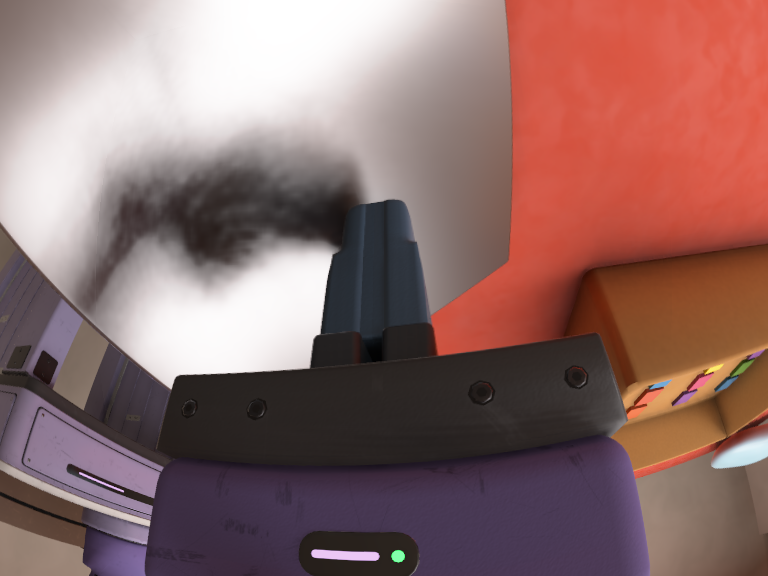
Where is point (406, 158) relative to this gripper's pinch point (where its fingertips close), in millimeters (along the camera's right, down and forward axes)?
(8, -32, 0)

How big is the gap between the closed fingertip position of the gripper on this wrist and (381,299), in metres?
0.046

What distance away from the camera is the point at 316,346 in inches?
3.19

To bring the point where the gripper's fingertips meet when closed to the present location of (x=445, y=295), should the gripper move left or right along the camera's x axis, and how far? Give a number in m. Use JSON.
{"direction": "right", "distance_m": 0.033}

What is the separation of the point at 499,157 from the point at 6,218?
0.189 m

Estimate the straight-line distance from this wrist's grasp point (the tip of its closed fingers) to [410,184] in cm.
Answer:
2.7

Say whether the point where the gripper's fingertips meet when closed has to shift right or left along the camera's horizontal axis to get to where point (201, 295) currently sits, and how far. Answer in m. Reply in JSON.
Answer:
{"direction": "left", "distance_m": 0.063}

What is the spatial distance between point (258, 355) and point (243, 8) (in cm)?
12.7

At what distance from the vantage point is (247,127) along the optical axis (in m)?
0.092

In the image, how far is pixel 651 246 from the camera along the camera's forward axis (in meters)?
0.274

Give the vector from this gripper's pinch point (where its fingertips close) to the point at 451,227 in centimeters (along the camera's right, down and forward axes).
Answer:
(3.1, -1.2, 3.7)

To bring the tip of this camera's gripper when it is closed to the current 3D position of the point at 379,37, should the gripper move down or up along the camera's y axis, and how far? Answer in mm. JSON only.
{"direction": "up", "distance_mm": 62}

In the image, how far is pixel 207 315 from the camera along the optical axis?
0.398 feet

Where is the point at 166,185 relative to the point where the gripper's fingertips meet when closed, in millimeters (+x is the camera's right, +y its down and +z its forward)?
(-62, -13, -42)

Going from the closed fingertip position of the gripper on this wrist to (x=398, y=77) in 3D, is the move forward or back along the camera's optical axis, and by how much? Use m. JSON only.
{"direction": "back", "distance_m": 0.023}

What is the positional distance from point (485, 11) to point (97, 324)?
17.6cm

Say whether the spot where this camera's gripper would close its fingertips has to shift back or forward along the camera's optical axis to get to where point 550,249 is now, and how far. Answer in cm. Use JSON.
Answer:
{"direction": "forward", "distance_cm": 15.1}

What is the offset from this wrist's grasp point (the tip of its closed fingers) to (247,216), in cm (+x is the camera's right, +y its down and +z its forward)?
(-4.4, -0.7, -2.1)

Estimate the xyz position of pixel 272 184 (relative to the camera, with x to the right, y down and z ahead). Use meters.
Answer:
(-0.035, -0.032, 0.108)

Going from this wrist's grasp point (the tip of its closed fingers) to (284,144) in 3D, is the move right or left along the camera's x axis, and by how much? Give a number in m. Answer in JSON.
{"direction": "left", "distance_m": 0.031}
